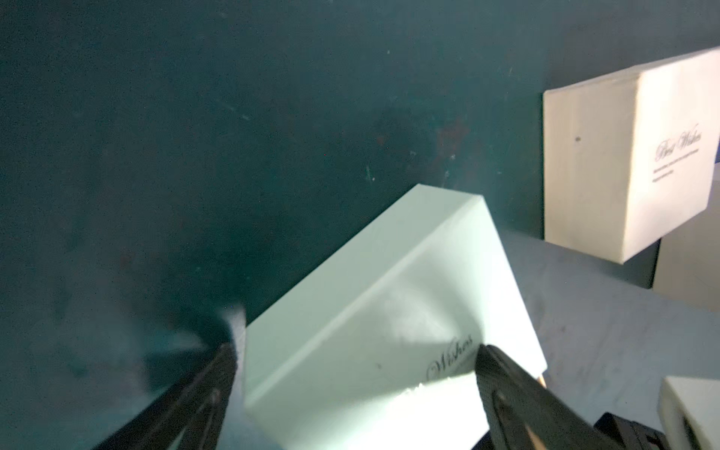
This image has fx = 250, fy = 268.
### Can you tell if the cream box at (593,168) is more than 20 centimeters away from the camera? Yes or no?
No

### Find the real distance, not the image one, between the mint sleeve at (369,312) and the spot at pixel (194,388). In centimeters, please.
5.4

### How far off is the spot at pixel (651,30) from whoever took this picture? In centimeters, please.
14.5

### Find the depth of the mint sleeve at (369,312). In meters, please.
0.077

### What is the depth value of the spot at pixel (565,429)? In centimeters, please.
5.9

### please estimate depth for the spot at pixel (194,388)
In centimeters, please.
7.2

